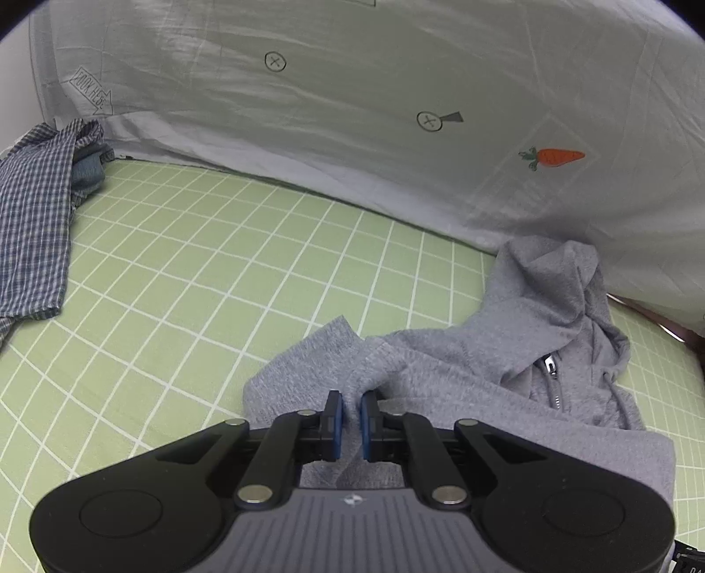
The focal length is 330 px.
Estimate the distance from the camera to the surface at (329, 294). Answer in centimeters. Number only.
28.8
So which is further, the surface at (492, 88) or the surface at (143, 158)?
surface at (143, 158)
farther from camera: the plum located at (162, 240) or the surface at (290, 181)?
Can't see any plum
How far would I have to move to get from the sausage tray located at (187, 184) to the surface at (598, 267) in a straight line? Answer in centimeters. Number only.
Not in frame
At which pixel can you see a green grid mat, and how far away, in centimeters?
(221, 265), 28.7 centimeters
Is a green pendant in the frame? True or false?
False
